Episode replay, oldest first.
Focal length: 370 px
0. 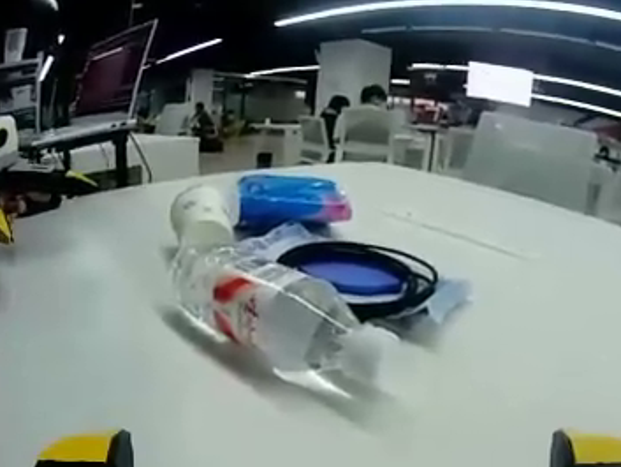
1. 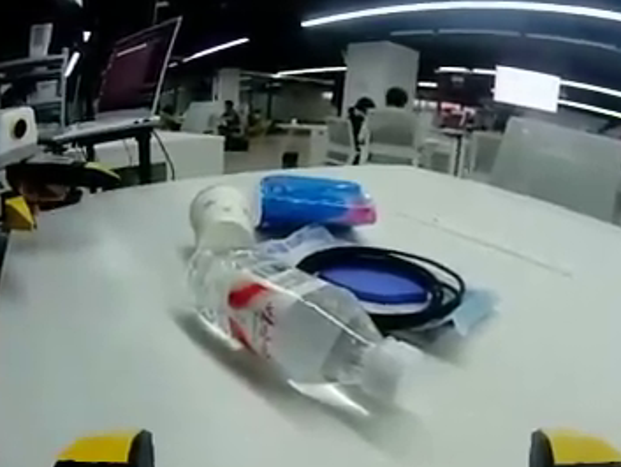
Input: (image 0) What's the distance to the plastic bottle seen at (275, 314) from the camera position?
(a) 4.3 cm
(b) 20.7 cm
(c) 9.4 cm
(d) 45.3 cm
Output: b
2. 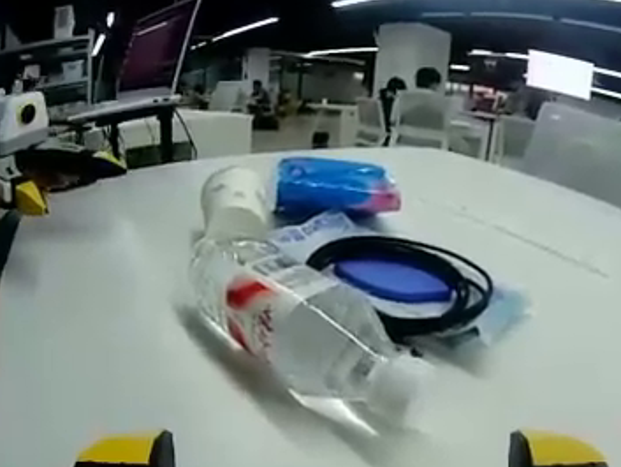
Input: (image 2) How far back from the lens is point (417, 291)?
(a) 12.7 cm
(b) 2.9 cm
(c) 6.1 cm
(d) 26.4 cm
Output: d
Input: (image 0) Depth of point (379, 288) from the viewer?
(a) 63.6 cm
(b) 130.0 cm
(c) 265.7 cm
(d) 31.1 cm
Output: d
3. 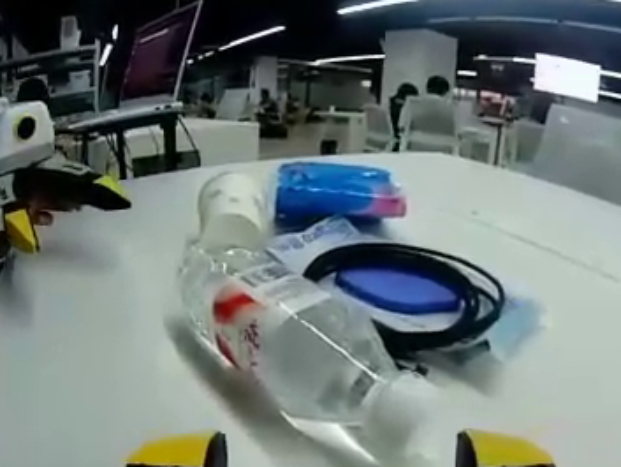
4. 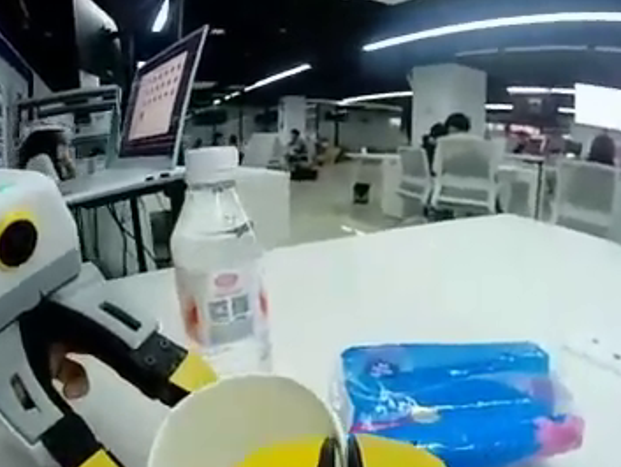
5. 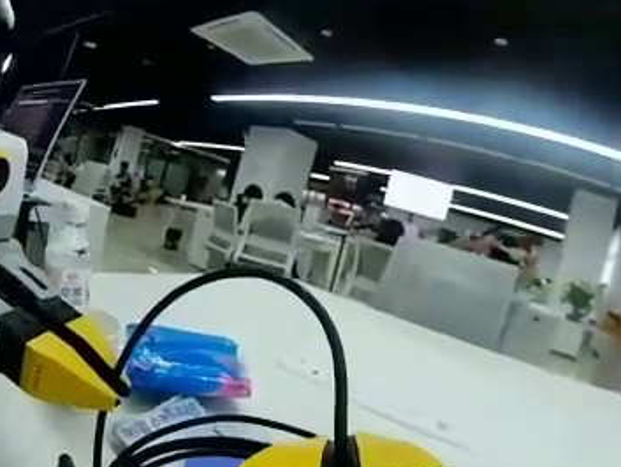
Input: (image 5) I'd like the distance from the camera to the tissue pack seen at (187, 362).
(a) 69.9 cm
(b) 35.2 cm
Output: b
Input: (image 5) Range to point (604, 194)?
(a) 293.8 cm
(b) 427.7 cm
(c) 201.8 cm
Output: b
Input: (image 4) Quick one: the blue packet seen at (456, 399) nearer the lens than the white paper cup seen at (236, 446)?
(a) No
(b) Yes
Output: a
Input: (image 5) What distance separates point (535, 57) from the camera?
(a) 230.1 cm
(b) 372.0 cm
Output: a
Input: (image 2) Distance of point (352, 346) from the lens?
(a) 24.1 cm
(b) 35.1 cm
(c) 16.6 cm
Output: c
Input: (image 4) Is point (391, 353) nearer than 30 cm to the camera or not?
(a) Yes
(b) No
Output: a
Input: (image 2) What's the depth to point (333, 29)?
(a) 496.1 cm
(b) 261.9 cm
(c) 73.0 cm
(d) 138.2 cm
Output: a
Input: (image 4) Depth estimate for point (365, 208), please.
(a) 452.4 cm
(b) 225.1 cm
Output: a
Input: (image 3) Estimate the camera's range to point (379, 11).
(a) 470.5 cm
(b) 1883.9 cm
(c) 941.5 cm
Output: a
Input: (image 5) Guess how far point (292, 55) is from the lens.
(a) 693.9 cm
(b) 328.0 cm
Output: b
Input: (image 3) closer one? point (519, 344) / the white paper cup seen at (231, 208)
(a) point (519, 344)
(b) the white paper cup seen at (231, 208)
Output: a
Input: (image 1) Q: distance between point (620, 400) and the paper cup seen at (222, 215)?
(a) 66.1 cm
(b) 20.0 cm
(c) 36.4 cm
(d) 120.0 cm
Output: c
